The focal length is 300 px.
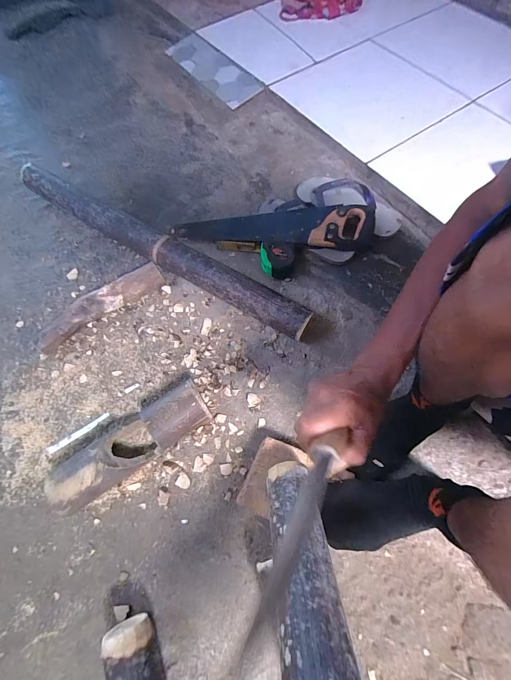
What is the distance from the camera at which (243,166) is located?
2.543ft

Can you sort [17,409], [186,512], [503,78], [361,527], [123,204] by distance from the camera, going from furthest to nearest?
[503,78] → [123,204] → [17,409] → [186,512] → [361,527]

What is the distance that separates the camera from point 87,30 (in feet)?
3.262

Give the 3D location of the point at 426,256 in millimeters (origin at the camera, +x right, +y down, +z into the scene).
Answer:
(205, -100, 354)

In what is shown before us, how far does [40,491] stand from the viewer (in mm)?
509

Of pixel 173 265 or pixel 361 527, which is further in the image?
pixel 173 265

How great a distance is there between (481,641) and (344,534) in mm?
254

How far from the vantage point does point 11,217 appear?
0.734 meters

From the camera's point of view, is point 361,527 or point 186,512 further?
point 186,512

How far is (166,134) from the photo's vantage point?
0.827m

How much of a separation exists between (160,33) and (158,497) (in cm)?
134.4

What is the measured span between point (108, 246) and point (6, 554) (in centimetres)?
60.8

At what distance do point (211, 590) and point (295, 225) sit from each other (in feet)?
2.272

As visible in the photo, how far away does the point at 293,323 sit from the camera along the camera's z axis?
554 mm

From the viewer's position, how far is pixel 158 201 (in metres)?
0.746

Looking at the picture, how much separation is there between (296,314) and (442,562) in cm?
45.7

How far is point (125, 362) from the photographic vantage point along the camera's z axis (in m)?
0.597

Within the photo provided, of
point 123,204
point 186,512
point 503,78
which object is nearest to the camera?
point 186,512

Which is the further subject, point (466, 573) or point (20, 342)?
point (20, 342)

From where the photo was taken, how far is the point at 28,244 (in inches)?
27.63

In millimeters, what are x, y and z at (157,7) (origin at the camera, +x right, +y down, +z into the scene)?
(-333, -1129, 1003)

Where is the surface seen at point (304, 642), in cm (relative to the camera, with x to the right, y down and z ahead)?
(4.2, 26.3, 25.6)

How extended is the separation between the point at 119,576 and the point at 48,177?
83.5cm
